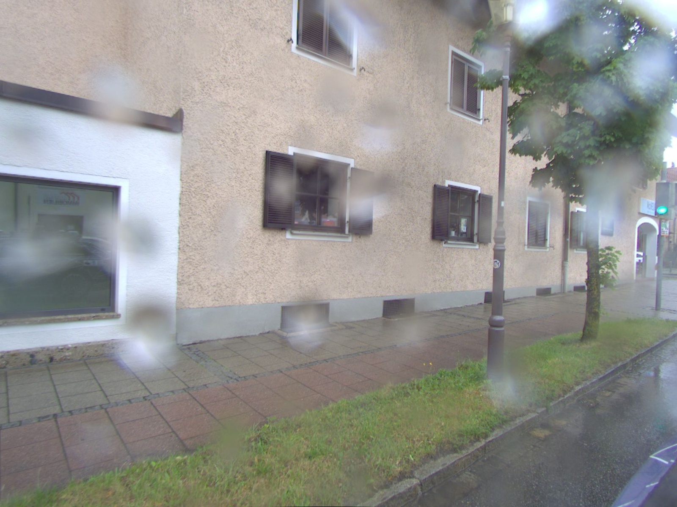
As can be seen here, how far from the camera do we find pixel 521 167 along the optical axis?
1140 centimetres

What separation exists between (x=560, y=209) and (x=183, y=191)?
11.5 metres

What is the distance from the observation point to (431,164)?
891 centimetres

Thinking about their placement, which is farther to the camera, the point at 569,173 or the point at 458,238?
the point at 458,238

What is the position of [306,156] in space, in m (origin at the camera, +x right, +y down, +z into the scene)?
(-0.53, -1.54, 6.91)

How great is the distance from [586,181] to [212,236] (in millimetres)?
5293

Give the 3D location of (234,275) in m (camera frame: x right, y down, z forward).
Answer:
(-1.54, 0.31, 6.14)

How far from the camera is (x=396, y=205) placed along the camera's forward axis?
829cm

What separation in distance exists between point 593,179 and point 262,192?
471 cm

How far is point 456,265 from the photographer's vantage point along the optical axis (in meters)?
9.62

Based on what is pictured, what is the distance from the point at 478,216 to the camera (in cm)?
1020

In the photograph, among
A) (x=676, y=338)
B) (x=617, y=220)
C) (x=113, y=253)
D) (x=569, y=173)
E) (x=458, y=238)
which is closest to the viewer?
(x=113, y=253)

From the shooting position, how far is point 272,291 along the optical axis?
6.54 m

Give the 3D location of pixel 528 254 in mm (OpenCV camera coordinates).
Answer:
(5248, 38, 11782)

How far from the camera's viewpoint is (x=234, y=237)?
6.13 metres

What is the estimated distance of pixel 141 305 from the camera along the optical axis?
17.5 feet

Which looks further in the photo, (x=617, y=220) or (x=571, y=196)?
(x=617, y=220)

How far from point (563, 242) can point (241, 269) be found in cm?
1088

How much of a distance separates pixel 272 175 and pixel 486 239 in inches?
245

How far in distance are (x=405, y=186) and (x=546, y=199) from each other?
613 centimetres

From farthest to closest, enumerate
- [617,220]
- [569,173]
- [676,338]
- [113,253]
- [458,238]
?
[617,220], [458,238], [676,338], [569,173], [113,253]

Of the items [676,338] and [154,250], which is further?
[676,338]

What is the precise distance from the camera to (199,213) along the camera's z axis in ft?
18.9
